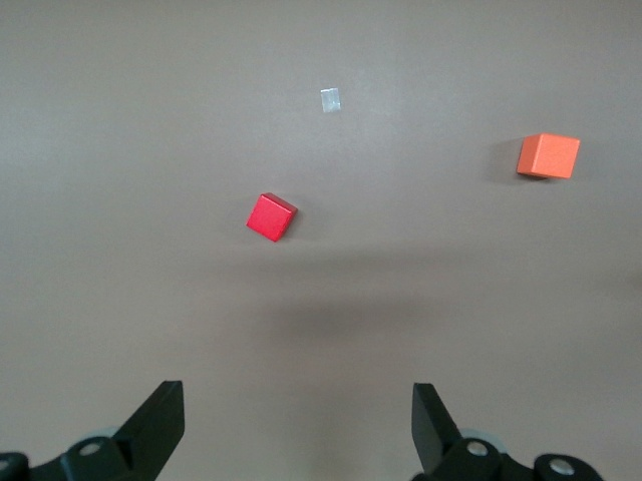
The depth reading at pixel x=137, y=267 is 59.4 cm.
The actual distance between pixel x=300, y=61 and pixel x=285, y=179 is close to 16.0 cm.
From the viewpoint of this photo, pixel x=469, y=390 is 59.9 cm away.
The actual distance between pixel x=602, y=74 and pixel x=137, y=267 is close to 70.3 cm.
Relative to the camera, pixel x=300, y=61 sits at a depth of 52.2 cm.
